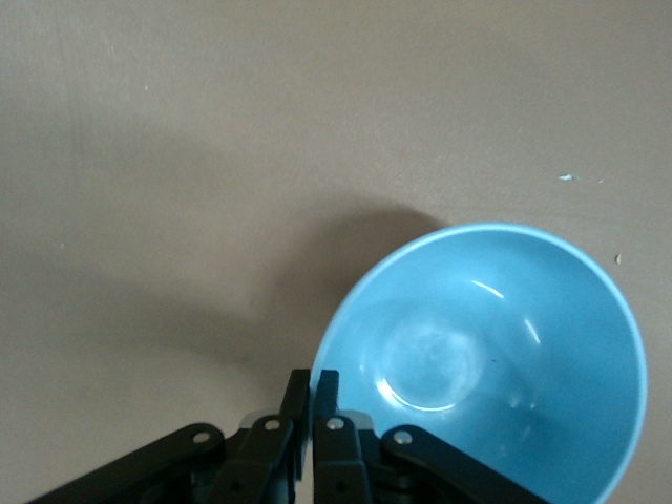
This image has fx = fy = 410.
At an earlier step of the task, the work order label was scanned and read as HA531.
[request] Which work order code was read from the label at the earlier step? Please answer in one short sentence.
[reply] The work order code was HA531.
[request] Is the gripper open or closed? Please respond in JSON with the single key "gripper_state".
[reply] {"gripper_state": "closed"}
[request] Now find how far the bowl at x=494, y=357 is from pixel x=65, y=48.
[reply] 22.8 cm
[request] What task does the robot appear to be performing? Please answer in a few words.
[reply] Grasping or moving a bowl.
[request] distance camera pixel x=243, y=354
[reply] 19.7 cm
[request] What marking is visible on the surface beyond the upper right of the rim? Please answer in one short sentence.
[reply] There are a few small specks, one of which is pale bluish.
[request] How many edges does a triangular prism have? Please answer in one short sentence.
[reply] A triangular prism has nine edges.
